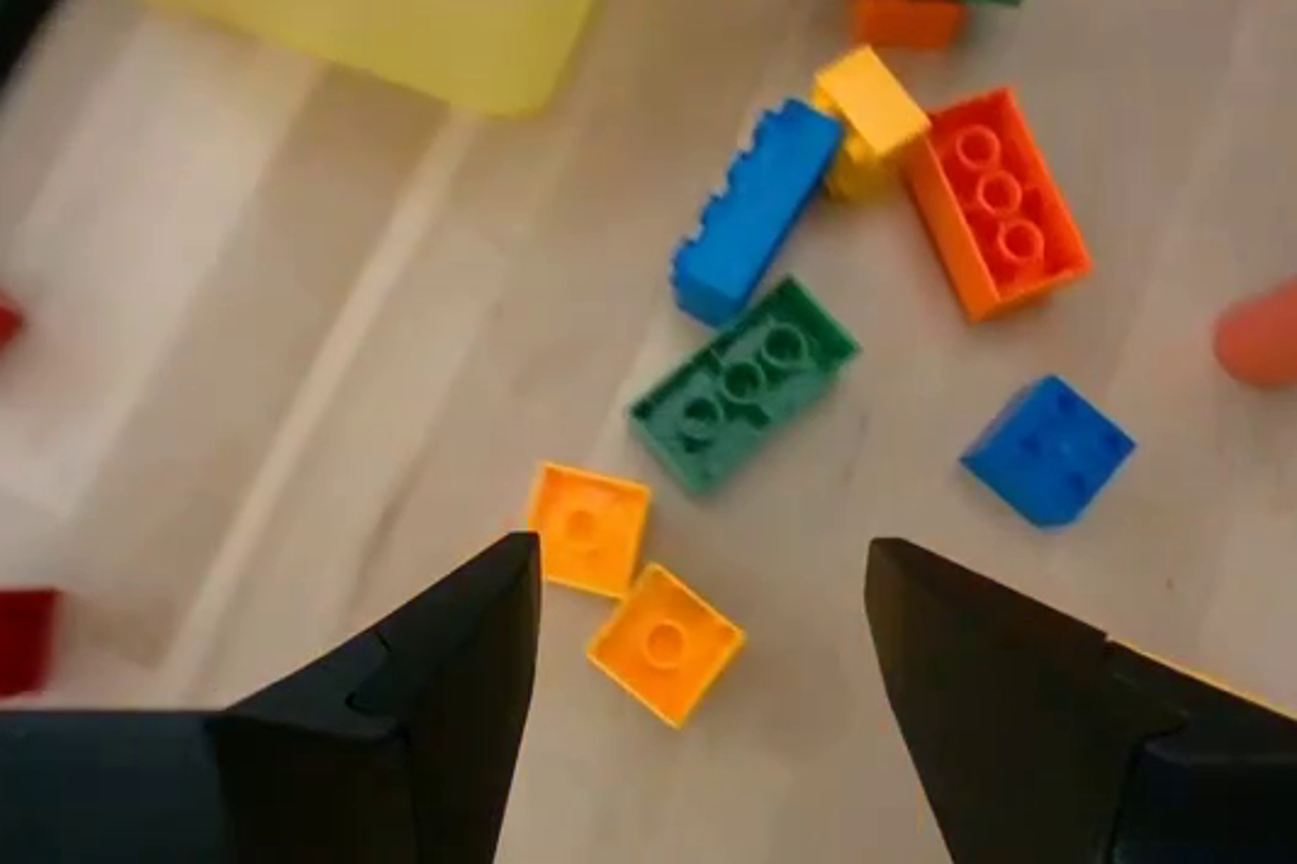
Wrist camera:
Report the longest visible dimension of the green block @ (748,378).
Lengthwise, the green block @ (748,378) comes in at around 6.6 cm.
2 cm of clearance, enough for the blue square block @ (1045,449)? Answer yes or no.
No.
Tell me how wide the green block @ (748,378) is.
Width-wise, the green block @ (748,378) comes in at 3.3 cm.
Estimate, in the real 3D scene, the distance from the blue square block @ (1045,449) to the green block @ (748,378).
The distance from the blue square block @ (1045,449) to the green block @ (748,378) is 8.6 cm.
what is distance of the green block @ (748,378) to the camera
Seen from the camera, the green block @ (748,378) lies at a depth of 23.1 cm.
